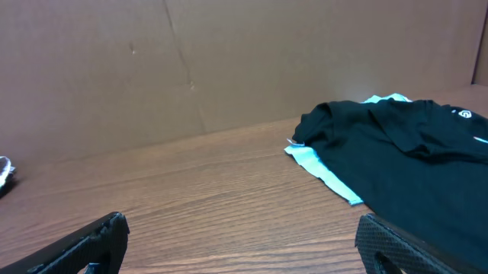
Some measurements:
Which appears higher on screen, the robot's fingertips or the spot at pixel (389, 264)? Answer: the robot's fingertips
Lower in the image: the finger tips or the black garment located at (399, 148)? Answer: the finger tips
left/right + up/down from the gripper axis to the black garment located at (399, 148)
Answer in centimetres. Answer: 23.6 centimetres right, 9.9 centimetres down
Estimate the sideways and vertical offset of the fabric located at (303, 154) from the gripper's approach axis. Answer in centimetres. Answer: 11.0 centimetres right, 14.6 centimetres down
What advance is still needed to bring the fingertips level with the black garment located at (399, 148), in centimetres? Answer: 25.9 centimetres
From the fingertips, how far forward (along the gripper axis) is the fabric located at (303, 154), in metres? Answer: 0.323 metres
